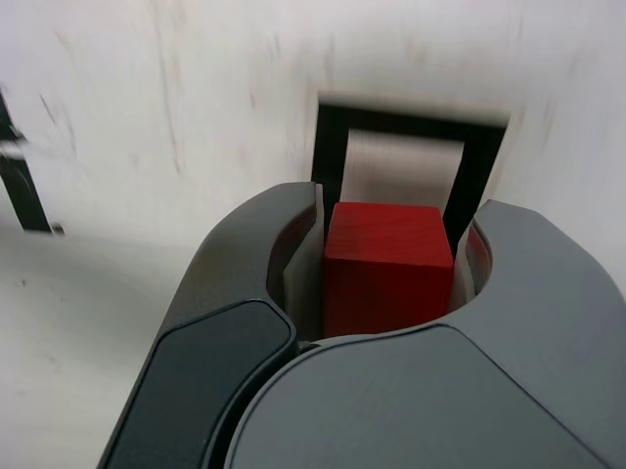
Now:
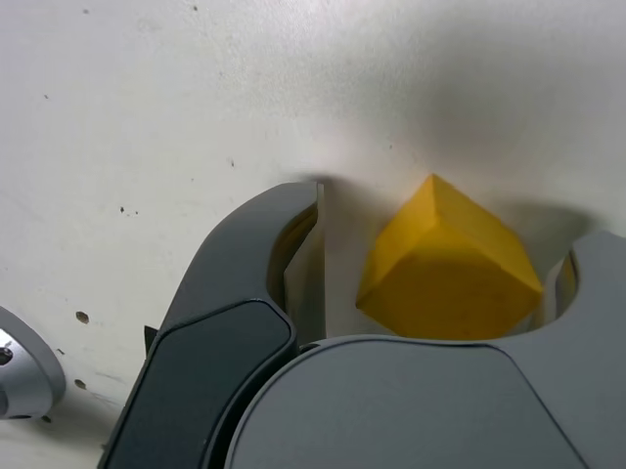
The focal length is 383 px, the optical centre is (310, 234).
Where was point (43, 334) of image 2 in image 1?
out of view
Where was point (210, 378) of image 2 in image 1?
on the gripper
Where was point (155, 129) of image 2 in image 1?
out of view
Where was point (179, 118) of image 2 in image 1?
out of view
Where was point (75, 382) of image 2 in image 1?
out of view
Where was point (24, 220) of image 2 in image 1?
out of view
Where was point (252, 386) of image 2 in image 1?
on the gripper
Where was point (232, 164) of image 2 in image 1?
out of view
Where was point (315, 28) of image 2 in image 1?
out of view
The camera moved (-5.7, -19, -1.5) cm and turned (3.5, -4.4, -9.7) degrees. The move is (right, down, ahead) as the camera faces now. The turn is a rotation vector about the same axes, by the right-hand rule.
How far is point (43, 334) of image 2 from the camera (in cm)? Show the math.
In image 1: out of view, so can't triangulate
Estimated depth ~ 23.7 cm
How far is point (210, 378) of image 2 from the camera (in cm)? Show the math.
In image 1: it moves with the camera, so can't triangulate
Estimated depth ~ 6.3 cm
